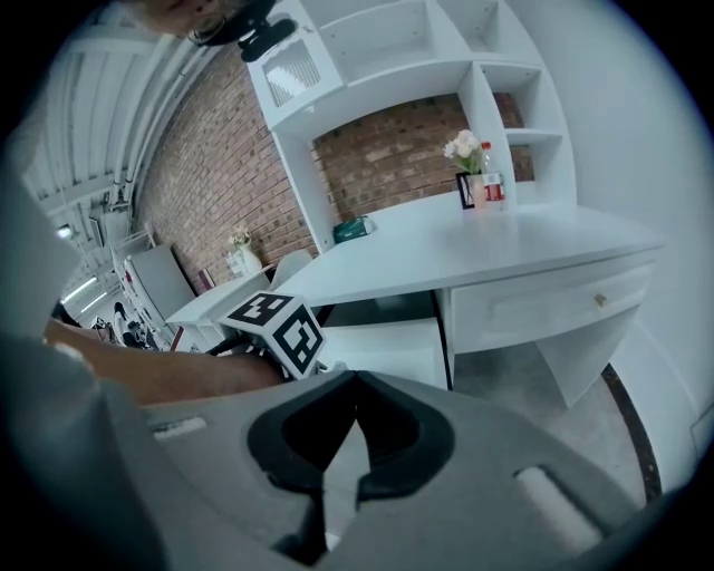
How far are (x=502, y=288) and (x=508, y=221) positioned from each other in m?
0.281

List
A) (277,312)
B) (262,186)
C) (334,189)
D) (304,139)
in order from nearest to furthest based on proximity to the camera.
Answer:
(277,312) → (304,139) → (334,189) → (262,186)

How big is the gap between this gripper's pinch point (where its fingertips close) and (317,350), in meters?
0.078

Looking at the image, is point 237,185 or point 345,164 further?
point 237,185

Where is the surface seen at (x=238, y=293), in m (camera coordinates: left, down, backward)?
(0.672, 0.063, -0.835)

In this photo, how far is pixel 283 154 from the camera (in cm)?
49.0

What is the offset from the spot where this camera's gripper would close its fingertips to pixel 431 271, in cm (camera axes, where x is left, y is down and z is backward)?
(-11.9, -7.0, -13.2)

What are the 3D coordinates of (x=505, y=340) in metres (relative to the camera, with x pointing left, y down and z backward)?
(-0.267, 0.104, -0.231)

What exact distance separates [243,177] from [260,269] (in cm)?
63.1

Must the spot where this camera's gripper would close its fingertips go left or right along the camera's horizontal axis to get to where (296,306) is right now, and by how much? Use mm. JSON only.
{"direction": "left", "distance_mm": 53}

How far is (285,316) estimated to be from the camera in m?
0.142

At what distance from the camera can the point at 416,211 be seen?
2.263 ft

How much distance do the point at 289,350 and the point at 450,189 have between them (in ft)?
2.911

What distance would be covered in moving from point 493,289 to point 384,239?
38.3 centimetres

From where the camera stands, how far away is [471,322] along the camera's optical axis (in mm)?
232

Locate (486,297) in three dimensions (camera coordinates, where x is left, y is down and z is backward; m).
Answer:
(-0.188, 0.021, -0.205)

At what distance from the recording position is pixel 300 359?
0.147 metres

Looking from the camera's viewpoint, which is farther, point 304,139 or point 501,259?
point 304,139

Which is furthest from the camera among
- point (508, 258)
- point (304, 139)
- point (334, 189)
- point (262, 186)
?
point (262, 186)

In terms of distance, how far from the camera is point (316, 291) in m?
0.320

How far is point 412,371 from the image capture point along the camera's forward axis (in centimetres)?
31.1

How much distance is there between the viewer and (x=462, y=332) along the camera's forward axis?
245mm

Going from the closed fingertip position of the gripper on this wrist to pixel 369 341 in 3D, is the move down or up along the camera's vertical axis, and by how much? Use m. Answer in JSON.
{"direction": "down", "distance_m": 0.084}

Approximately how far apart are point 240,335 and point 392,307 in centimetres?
45.6

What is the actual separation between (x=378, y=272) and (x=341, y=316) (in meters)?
0.322

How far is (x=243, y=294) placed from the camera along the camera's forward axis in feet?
2.854

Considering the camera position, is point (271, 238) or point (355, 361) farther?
point (271, 238)
